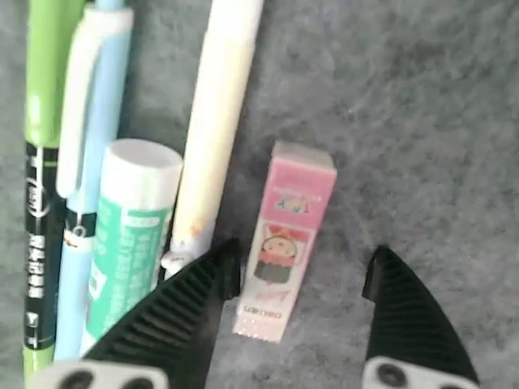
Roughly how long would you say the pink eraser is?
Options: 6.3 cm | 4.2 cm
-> 6.3 cm
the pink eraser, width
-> 1.7 cm
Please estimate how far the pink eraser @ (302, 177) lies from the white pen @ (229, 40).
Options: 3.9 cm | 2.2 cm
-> 3.9 cm
